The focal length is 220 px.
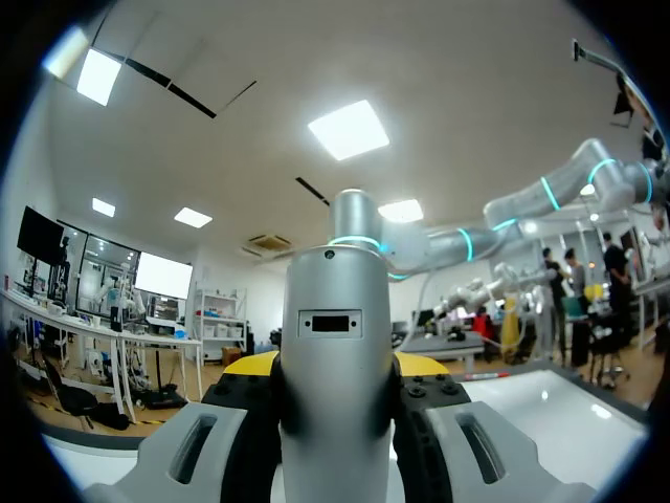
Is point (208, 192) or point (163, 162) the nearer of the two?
point (163, 162)

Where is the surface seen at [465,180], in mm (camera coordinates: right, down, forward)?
(1680, -1057, 2510)

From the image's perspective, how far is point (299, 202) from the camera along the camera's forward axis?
3.107 m

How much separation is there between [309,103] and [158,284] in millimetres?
2157

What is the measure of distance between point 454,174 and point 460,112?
999 mm

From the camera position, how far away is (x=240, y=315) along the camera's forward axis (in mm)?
4642

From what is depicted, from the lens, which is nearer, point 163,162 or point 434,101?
point 434,101

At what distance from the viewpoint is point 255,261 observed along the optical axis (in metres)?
5.342

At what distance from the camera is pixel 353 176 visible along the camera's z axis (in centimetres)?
257.5

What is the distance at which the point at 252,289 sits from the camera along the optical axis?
16.654 feet

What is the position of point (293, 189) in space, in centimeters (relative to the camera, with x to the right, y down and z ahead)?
(-61.2, -92.3, 277.4)

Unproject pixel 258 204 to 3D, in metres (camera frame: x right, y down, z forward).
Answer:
(-1.220, -0.809, 3.072)

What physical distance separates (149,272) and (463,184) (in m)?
3.822

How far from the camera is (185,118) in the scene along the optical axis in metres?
1.423

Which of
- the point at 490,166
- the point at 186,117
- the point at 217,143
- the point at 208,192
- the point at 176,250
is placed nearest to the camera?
the point at 186,117

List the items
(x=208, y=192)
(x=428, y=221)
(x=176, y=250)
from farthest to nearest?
(x=176, y=250) > (x=428, y=221) > (x=208, y=192)

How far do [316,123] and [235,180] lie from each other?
4.657 feet

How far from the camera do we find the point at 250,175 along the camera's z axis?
2431mm

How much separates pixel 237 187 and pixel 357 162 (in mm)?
1589

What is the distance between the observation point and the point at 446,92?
1.346m

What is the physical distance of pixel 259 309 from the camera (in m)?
5.069

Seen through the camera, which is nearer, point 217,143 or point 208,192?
point 217,143

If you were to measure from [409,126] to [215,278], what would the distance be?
4.658 m
